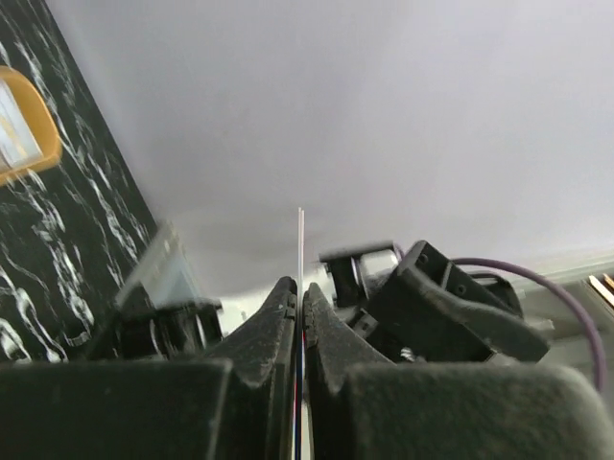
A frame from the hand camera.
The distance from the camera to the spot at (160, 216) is 31 inches.
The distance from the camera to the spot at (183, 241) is 33 inches.
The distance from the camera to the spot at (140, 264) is 27 inches.
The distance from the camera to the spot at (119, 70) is 26 inches.
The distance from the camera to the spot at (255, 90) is 27 inches.
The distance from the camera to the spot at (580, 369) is 114 inches.
